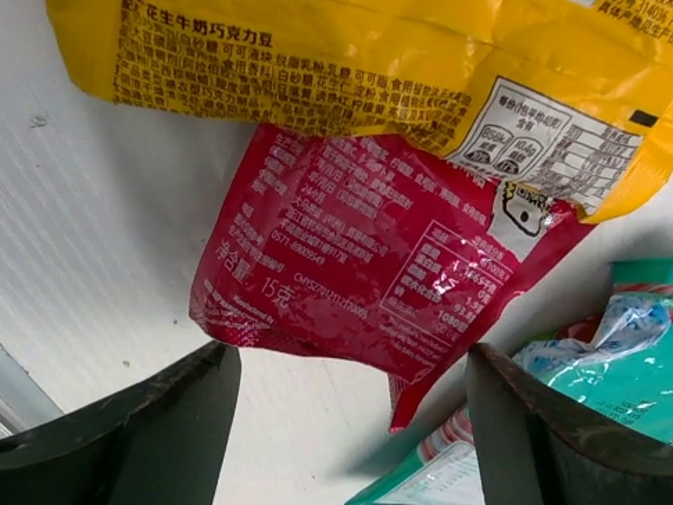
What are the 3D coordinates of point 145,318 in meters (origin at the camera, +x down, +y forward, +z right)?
(0.019, 0.159, -0.055)

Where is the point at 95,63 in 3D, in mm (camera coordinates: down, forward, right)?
(-34, 103, -44)

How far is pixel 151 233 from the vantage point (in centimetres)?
14.1

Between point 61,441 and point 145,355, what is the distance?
94 millimetres

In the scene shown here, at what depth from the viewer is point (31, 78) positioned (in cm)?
11.6

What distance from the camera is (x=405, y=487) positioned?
0.195 meters

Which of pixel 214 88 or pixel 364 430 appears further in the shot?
pixel 364 430

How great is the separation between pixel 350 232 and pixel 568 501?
0.068 metres

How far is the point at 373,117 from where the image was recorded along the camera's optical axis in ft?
0.334

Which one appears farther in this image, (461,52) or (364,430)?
(364,430)

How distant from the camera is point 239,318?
124mm

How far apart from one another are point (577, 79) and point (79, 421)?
0.106m

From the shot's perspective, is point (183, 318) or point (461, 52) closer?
point (461, 52)

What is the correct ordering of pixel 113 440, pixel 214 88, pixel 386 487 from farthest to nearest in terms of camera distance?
pixel 386 487 > pixel 214 88 > pixel 113 440

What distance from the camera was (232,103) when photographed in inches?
4.05

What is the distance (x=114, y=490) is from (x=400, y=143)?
8.0 centimetres

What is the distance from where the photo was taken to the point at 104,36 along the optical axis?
0.324ft

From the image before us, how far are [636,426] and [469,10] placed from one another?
147 millimetres

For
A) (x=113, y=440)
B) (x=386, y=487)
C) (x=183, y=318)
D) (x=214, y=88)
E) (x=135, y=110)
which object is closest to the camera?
(x=113, y=440)

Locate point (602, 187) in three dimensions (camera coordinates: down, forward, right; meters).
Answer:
(-0.014, 0.119, 0.059)

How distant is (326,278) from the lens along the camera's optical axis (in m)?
0.120

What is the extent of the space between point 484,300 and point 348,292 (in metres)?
0.033

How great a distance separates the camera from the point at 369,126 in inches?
4.08
